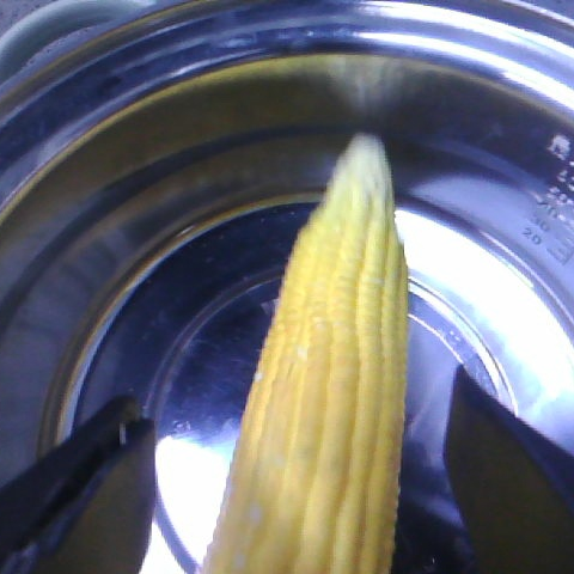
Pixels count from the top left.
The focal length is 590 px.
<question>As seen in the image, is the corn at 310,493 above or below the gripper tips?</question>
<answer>Below.</answer>
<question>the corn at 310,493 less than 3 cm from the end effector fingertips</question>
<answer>Yep.</answer>
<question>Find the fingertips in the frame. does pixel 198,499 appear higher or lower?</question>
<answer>Lower.</answer>
